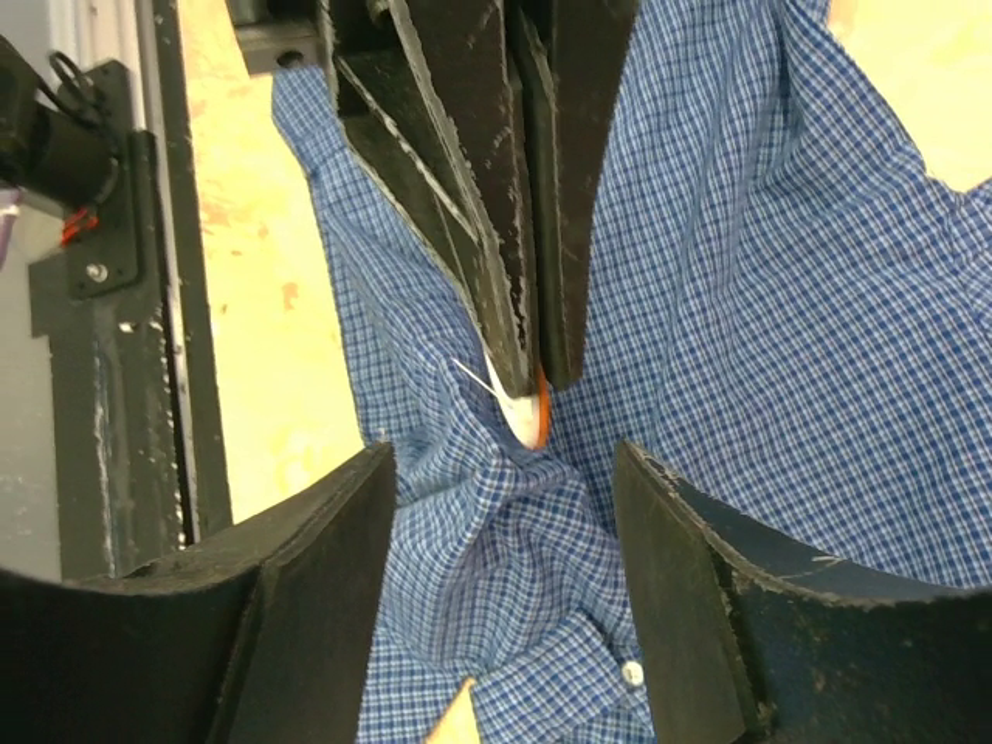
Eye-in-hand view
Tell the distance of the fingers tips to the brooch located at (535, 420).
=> About 14 mm.
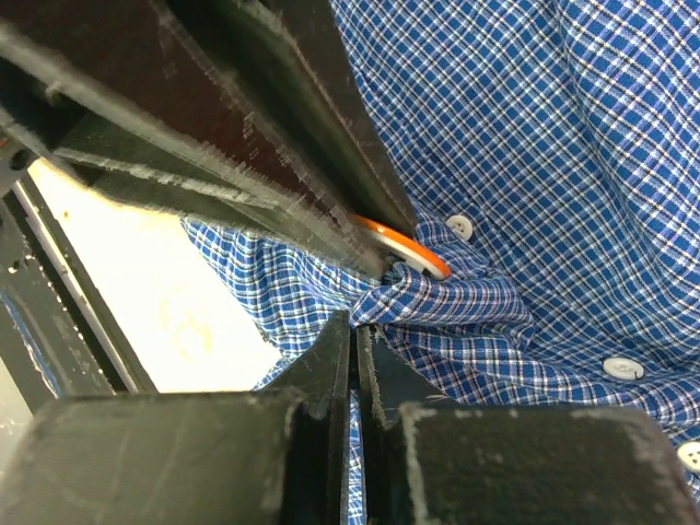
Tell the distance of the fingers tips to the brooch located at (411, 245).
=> About 46 mm.
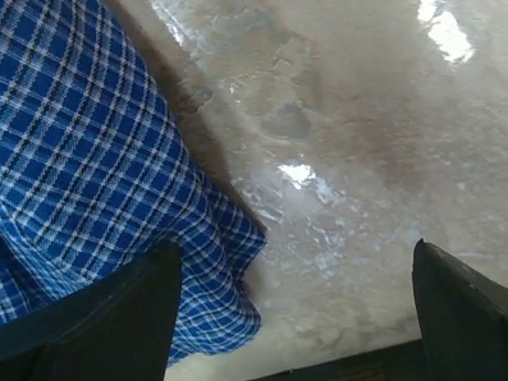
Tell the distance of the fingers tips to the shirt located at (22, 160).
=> About 77 mm.
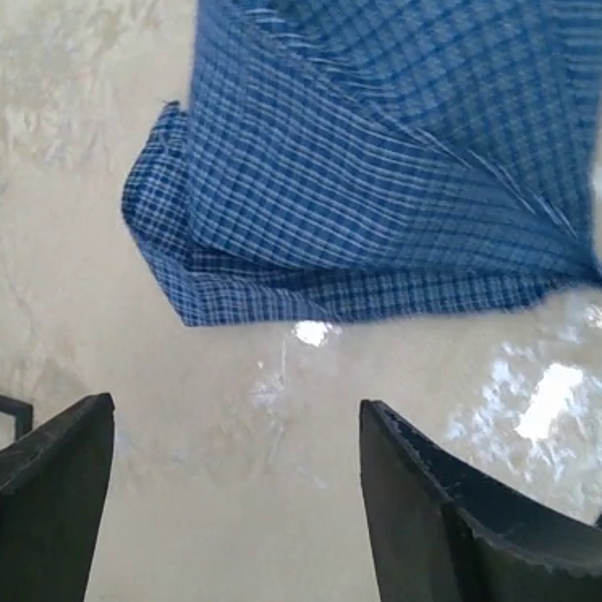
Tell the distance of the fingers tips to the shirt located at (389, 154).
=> About 137 mm.
